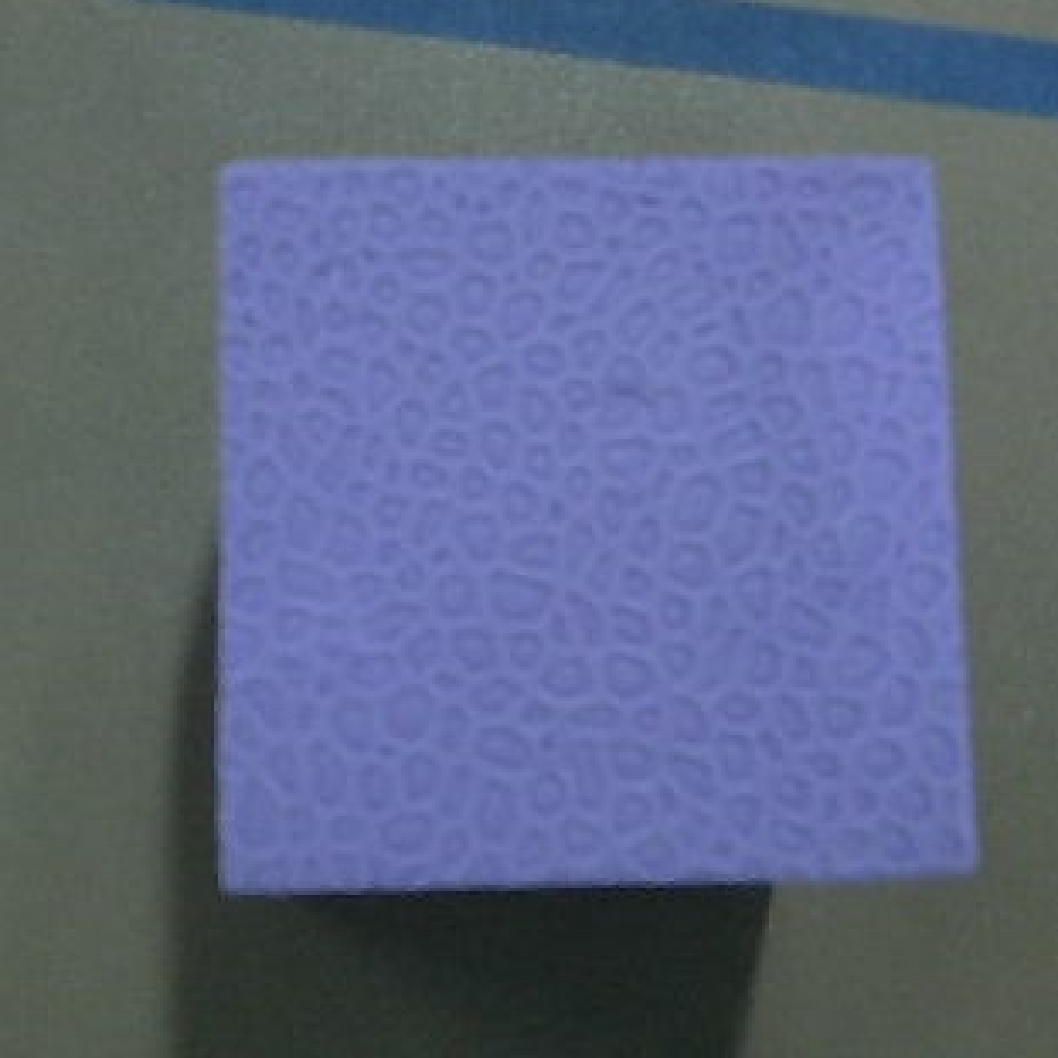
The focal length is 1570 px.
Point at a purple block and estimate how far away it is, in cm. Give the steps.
Position in the image: (593, 522)
Edge pixels: (221, 527), (956, 523)
Span in pixels = √((956 − 221)² + (527 − 523)²) = 735 px
Physical span ≈ 6.0 cm
Distance from the camera = focal length × physical span / span in pixels = 1570 × 6.0 / 735 = 12.8 cm
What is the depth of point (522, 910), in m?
0.184
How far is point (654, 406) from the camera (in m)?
0.129
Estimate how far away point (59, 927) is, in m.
0.182
